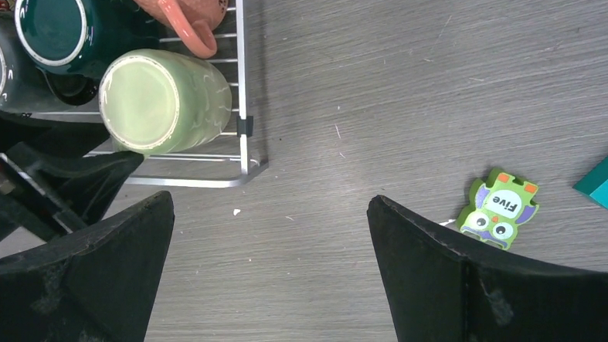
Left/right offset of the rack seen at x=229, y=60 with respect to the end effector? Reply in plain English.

4.2 centimeters to the left, more or less.

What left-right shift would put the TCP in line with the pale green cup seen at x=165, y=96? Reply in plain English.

It comes to 7.9 centimeters to the left.

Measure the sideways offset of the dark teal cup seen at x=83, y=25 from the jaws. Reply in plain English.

From here, 14.7 centimeters to the left.

